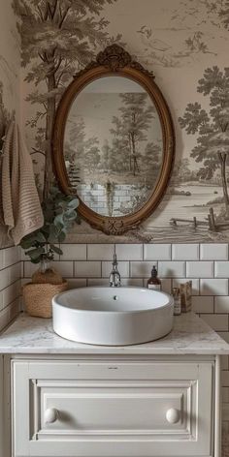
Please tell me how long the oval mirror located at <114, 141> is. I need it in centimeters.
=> 77.3 cm, roughly.
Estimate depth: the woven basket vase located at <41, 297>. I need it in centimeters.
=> That's 188.5 cm.
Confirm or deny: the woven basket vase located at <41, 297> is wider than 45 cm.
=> no
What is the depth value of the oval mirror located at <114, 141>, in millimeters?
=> Maybe 2024 mm.
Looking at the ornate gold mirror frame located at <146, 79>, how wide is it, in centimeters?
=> Something like 49.6 cm.
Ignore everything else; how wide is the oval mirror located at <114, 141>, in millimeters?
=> 499 mm
